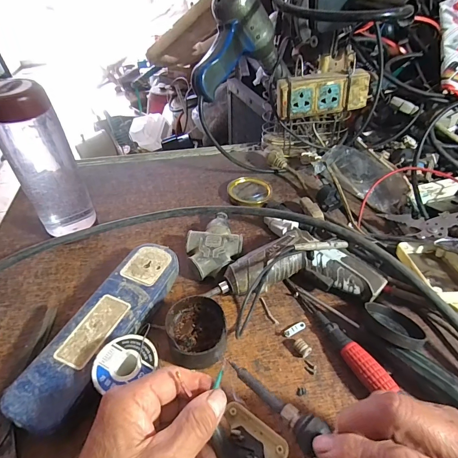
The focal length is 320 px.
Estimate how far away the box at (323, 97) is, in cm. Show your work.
Opposite edges: (276, 100), (369, 88)
Physical size across the view ≈ 14.2 cm
Size in the image = sqrt((369 - 276)^2 + (100 - 88)^2) = 94 px
Depth = focal length * physical size / size in the image = 320 * 14.2 / 94 = 48.3 cm
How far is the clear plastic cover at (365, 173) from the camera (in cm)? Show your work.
Opposite edges: (326, 152), (403, 205)
Physical size across the view ≈ 14.8 cm
Size in the image = sqrt((403 - 326)^2 + (205 - 152)^2) = 93 px
Depth = focal length * physical size / size in the image = 320 * 14.8 / 93 = 50.9 cm
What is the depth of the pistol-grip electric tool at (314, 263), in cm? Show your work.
Opposite edges: (223, 274), (387, 280)
Physical size across the view ≈ 18.5 cm
Size in the image = sqrt((387 - 223)^2 + (280 - 274)^2) = 164 px
Depth = focal length * physical size / size in the image = 320 * 18.5 / 164 = 36.1 cm
